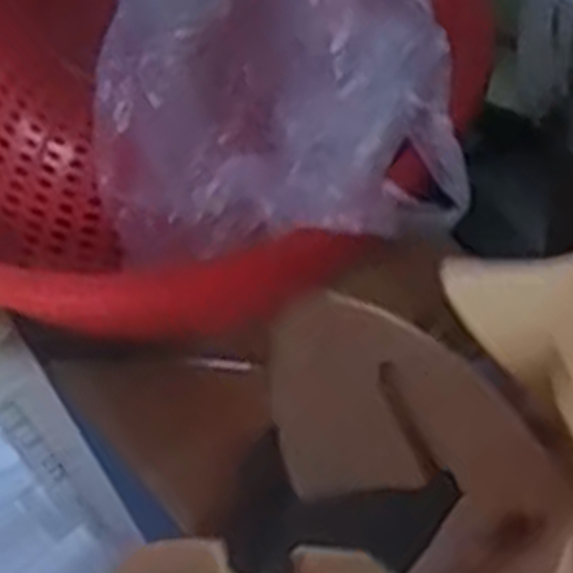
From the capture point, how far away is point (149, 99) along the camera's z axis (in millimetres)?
581

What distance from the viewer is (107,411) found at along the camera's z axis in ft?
2.45

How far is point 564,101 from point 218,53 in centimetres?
16.6

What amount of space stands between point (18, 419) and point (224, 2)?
276 millimetres

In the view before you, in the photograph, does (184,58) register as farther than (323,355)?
Yes

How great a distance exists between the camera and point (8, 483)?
625 mm

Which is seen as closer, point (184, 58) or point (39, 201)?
point (184, 58)

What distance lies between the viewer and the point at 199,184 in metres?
0.64

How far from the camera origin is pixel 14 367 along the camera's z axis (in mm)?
707

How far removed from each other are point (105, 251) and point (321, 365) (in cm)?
35.4

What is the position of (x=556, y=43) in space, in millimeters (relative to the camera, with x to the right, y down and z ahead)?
(125, -112, 547)

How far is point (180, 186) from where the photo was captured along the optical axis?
63.4 centimetres

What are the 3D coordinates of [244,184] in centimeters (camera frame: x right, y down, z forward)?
(-2.2, -5.5, 64.7)

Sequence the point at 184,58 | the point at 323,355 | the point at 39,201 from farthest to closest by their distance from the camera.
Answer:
the point at 39,201 > the point at 184,58 > the point at 323,355

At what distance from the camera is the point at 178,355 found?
724 millimetres

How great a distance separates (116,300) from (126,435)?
127mm

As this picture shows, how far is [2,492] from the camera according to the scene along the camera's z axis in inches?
24.58

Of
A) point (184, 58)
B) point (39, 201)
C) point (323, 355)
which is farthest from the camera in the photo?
point (39, 201)

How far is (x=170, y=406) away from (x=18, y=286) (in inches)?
5.39

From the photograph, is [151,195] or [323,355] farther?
[151,195]

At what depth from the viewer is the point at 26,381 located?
2.333 feet

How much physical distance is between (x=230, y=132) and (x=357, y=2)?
9.2 centimetres

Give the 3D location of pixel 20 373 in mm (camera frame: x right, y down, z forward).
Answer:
(-158, 52, 709)
